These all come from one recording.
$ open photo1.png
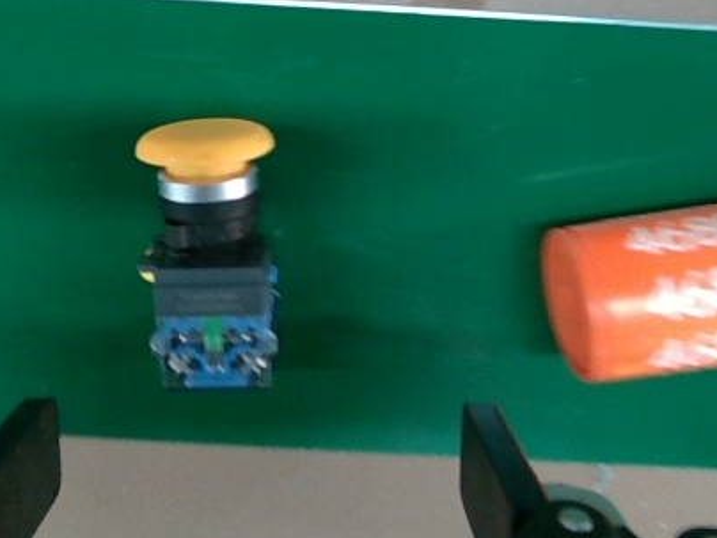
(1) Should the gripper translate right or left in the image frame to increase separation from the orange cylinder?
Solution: left
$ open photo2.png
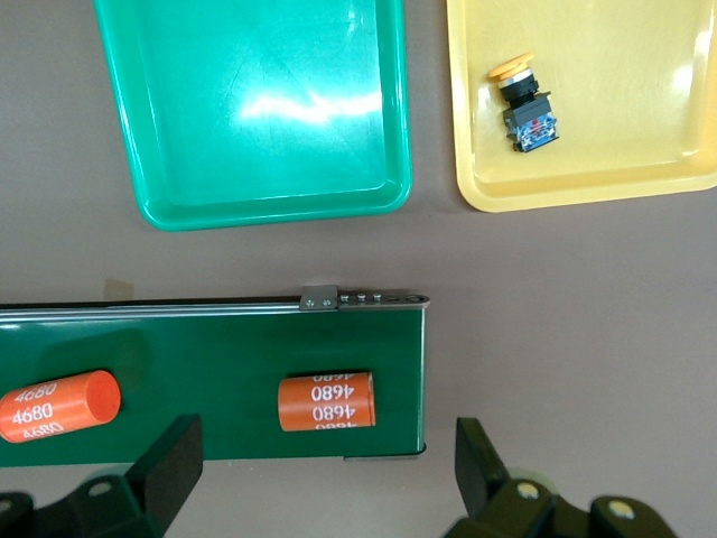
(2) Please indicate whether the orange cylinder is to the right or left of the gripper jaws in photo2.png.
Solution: left
